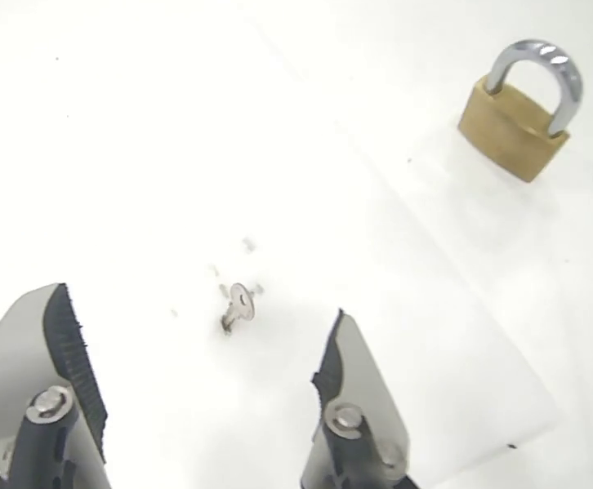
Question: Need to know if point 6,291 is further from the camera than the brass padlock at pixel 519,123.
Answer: yes

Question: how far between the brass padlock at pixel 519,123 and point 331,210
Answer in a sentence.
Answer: The vector from the brass padlock at pixel 519,123 to point 331,210 has a length of 3.5 inches.

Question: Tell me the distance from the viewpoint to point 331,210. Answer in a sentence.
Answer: Point 331,210 is at a depth of 8.9 inches.

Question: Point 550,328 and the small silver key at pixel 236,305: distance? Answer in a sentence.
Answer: The direct distance between point 550,328 and the small silver key at pixel 236,305 works out to 5.9 inches.

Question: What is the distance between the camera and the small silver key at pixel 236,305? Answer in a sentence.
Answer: By my estimate, the small silver key at pixel 236,305 is 8.4 inches from the camera.

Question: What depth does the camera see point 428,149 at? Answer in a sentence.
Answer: Along the camera's viewing axis, point 428,149 is 9.2 inches out.

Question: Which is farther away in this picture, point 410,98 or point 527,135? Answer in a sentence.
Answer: In this photo, of point 410,98 and point 527,135, the more distant one is point 410,98.

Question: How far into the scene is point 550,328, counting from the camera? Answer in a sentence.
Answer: The depth of point 550,328 is 7.6 inches.

